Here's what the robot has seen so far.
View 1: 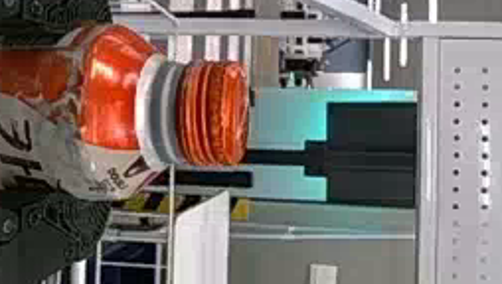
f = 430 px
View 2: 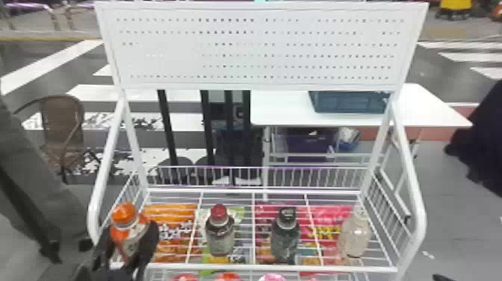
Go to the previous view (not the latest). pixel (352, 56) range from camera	8.67 metres
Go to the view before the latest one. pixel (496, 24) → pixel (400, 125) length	0.94 metres
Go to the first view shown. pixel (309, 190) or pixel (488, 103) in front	pixel (488, 103)
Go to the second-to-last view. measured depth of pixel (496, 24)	0.39 metres
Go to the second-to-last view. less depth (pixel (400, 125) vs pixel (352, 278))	pixel (400, 125)
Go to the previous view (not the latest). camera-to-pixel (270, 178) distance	2.13 metres
